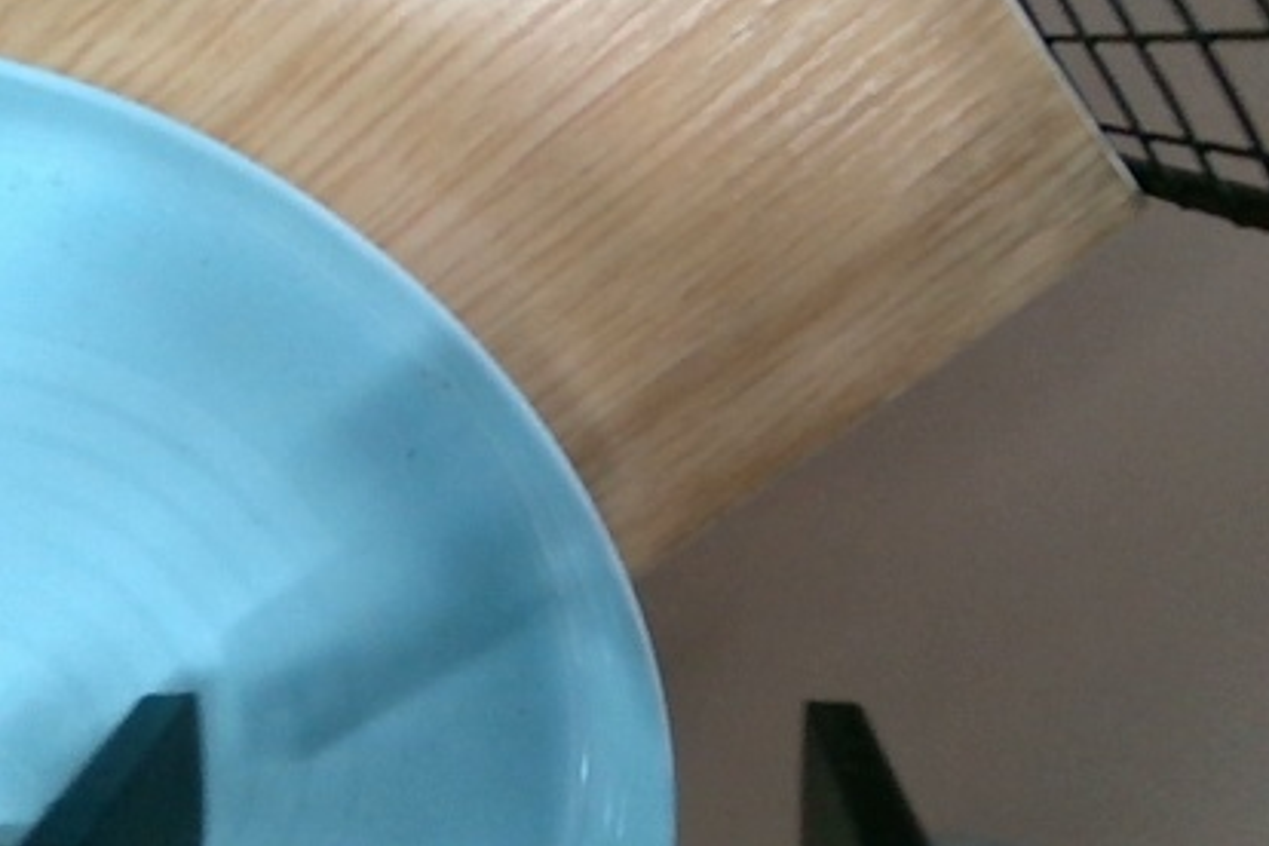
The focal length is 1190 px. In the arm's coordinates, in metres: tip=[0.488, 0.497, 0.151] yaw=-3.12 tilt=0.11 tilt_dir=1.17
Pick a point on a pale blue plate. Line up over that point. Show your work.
Pale blue plate: at (19, 418)
Going straight down, the gripper lands at: (512, 746)
Error right in the picture ≈ -0.060 m
Error up in the picture ≈ 0.049 m
Picture right, in the arm's axes = (cos(yaw), sin(yaw)) = (cos(-3.12), sin(-3.12)) = (-1.000, -0.022)
Picture up, in the arm's axes = (-sin(yaw), cos(yaw)) = (0.022, -1.000)
Move = error right × picture right + error up × picture up = -0.060 × (-1.000, -0.022) + 0.049 × (0.022, -1.000) = (0.061, -0.048) m
New position = tip + move = (0.488, 0.497) + (0.061, -0.048) = (0.549, 0.449) m
Distance to move = √(0.061² + (-0.048)²) = 0.078 m
Already lined up (within 0.02 m)? 0.078 ≥ 0.02, so no
